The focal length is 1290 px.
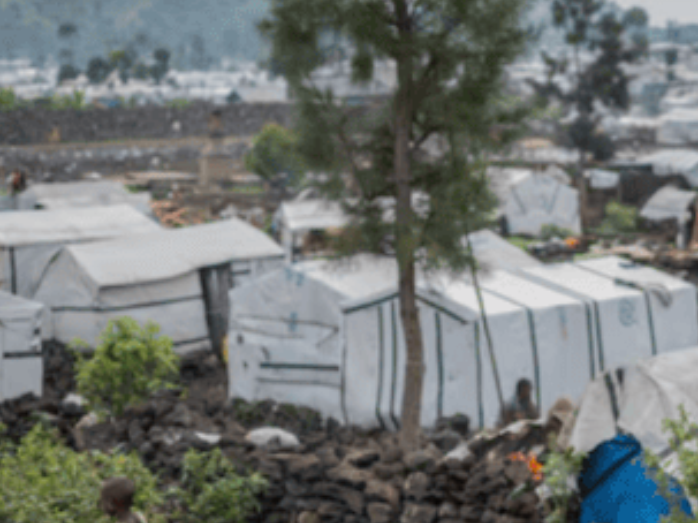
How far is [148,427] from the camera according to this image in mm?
13052

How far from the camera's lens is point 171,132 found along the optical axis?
2258 inches

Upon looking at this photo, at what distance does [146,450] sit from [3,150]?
38578 mm

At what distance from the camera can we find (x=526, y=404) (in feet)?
45.7

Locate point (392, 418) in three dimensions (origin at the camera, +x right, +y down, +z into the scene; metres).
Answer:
(0.48, 1.70, 13.89)

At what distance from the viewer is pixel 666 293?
15.2 m

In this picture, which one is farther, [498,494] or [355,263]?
[355,263]

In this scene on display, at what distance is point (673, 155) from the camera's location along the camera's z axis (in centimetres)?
4160

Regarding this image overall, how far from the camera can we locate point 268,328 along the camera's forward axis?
14.8 m

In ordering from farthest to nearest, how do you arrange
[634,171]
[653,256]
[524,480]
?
1. [634,171]
2. [653,256]
3. [524,480]

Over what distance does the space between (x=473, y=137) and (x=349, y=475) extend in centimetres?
384

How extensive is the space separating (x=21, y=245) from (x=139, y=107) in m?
40.5

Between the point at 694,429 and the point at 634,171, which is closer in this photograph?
the point at 694,429

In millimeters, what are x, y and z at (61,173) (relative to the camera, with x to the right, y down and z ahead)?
(-9333, -2815, 43367)

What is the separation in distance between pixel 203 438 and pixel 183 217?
70.8ft

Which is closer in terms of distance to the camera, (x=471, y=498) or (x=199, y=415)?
(x=471, y=498)

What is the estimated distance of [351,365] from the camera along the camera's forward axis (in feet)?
46.6

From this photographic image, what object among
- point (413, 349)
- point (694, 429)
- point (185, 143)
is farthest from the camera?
point (185, 143)

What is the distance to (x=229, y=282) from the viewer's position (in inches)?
757

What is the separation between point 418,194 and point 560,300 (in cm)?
243

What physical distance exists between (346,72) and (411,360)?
2.93 meters

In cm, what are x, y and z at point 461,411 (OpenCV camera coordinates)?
(124, 165, 1404)

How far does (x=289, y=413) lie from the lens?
14.4 metres
